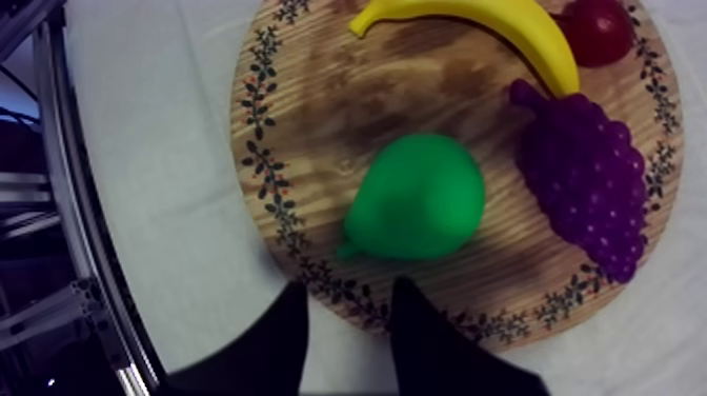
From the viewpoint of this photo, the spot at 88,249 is twenty-eight centimetres away.
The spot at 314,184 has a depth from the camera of twenty-five centimetres.
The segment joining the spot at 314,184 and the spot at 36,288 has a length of twenty-nine centimetres.
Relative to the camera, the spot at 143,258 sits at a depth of twenty-seven centimetres.
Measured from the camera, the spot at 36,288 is twenty-eight centimetres away.
